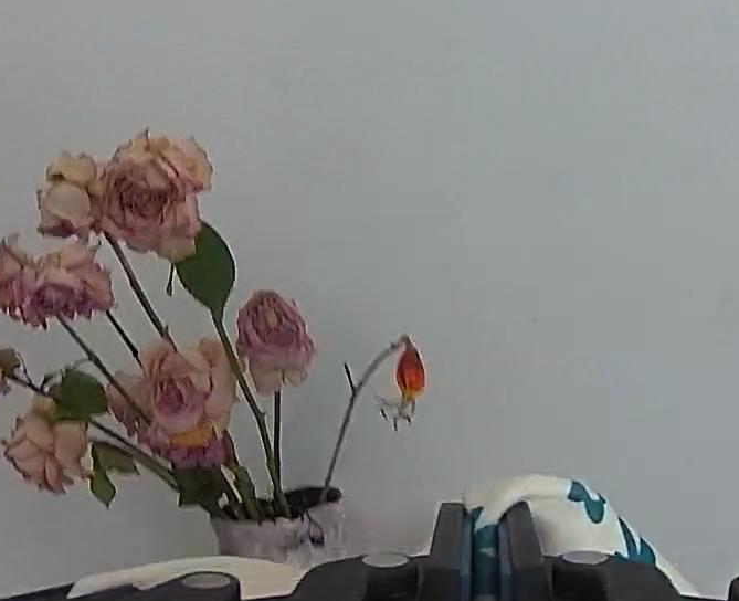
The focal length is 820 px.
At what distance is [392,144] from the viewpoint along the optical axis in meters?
0.733

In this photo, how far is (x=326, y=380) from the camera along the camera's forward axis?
77.1cm

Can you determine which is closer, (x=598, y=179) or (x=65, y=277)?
(x=65, y=277)

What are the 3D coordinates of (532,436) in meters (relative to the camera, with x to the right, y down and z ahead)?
(0.138, 0.116, 0.688)

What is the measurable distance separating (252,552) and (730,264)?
0.460 meters

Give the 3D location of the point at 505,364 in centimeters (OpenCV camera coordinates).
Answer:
(11.5, 5.4, 69.6)

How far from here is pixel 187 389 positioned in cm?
59.4

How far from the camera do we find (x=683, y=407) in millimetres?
630

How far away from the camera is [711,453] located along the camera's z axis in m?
0.621

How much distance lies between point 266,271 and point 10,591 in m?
0.639

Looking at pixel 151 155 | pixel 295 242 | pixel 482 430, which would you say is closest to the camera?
pixel 151 155

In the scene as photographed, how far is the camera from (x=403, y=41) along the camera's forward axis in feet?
2.378

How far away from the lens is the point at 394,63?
729mm

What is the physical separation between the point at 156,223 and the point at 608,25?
40.2 cm

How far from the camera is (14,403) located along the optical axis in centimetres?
99.5

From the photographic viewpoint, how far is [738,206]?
23.82 inches

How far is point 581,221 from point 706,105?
0.464 feet

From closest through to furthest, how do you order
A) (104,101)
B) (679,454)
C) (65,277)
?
(65,277)
(679,454)
(104,101)

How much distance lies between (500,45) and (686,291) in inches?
10.34

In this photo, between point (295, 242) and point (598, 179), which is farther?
point (295, 242)

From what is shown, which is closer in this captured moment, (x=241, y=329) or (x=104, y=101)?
(x=241, y=329)

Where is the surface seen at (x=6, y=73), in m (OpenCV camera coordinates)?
(-0.470, -0.286, 0.957)

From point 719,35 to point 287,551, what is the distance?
0.556 m
